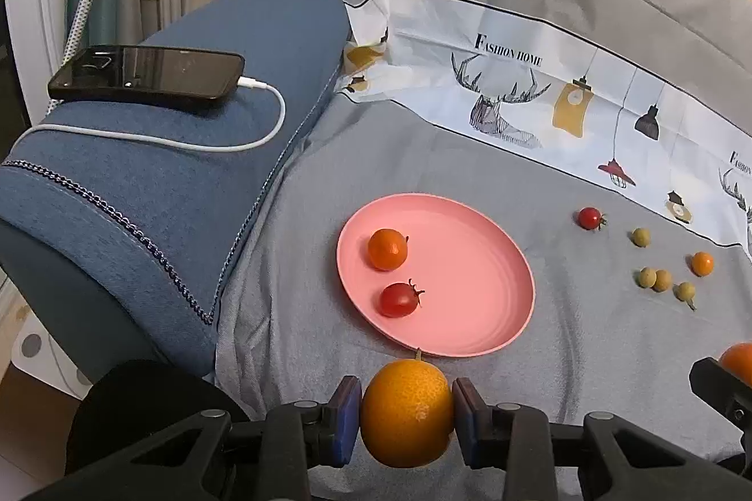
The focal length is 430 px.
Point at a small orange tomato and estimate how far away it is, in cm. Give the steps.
Location: (387, 249)
Edges: (387, 228), (387, 271)
Size in pixels = 271 - 228 = 43 px
True size ≈ 4.1 cm
Depth = focal length * true size / size in pixels = 430 * 4.1 / 43 = 41.0 cm
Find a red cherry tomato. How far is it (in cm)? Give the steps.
Location: (399, 299)
Edges: (385, 316), (413, 284)
Size in pixels = sqrt((413 - 385)^2 + (316 - 284)^2) = 43 px
True size ≈ 3.8 cm
Depth = focal length * true size / size in pixels = 430 * 3.8 / 43 = 38.0 cm
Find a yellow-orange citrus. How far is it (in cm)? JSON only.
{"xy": [406, 413], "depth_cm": 12.6}
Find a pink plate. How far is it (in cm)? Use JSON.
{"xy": [478, 297], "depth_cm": 42.1}
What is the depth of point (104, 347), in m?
0.251
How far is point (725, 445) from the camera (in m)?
0.377
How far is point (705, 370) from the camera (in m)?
0.160
